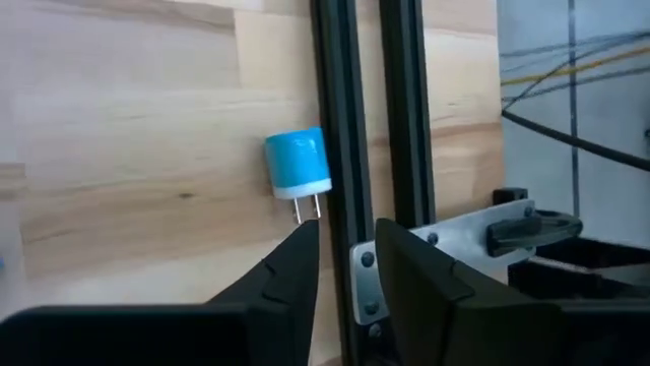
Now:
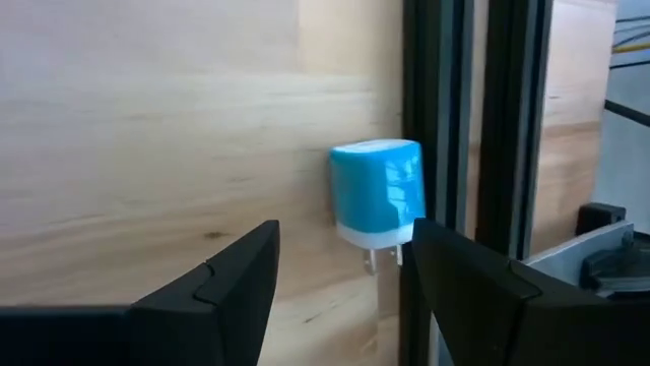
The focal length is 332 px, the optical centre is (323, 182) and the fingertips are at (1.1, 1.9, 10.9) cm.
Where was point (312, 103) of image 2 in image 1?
[250, 108]
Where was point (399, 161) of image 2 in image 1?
[306, 140]
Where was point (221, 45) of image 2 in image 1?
[185, 71]
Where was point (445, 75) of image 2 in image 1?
[342, 87]
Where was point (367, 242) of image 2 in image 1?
[288, 194]
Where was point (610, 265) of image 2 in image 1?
[512, 231]
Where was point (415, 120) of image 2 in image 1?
[327, 119]
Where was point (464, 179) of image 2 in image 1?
[367, 159]
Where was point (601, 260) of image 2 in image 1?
[504, 227]
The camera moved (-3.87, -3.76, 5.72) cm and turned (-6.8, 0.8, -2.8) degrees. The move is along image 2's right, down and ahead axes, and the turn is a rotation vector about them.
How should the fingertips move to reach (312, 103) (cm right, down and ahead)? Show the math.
In image 1: (250, 108)
Lens distortion: small
Without the rotation = (250, 108) rotated by (6.8, -0.8, 2.8) degrees = (247, 61)
Shift in x = 247 - 312 = -65 px
Pixels from centre = 247 - 323 = -76 px
Depth = (focal length * move right - pixels from centre * move ahead) / shift = (332 * (-3.87) - (-76) * 5.72) / (-65) = (-1284.84 - (-434.72)) / (-65) = -850.12 / (-65) = 13.1 cm
Right of the camera = (x - centre x) * depth / focal length = (312 - 323) * 13.1 / 332 = -0.4 cm
Down from the camera = (y - centre y) * depth / focal length = (103 - 182) * 13.1 / 332 = -3.1 cm
Offset = (right, down, depth) - fingertips = (-0.4, -3.1, 13.1) - (1.1, 1.9, 10.9) = (-1.5, -5.0, 2.2) cm
Between the fingers? no
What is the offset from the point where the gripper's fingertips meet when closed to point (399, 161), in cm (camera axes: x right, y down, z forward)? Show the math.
In image 1: (306, 140)
Lens distortion: small
Without the rotation = (306, 140) rotated by (6.8, -0.8, 2.8) degrees = (304, 98)
Shift in x = 304 - 399 = -95 px
Pixels from centre = 304 - 323 = -19 px
Depth = (focal length * move right - pixels from centre * move ahead) / shift = (332 * (-3.87) - (-19) * 5.72) / (-95) = (-1284.84 - (-108.68)) / (-95) = -1176.16 / (-95) = 12.4 cm
Right of the camera = (x - centre x) * depth / focal length = (399 - 323) * 12.4 / 332 = 2.8 cm
Down from the camera = (y - centre y) * depth / focal length = (161 - 182) * 12.4 / 332 = -0.8 cm
Offset = (right, down, depth) - fingertips = (2.8, -0.8, 12.4) - (1.1, 1.9, 10.9) = (1.7, -2.7, 1.5) cm
Between the fingers? no
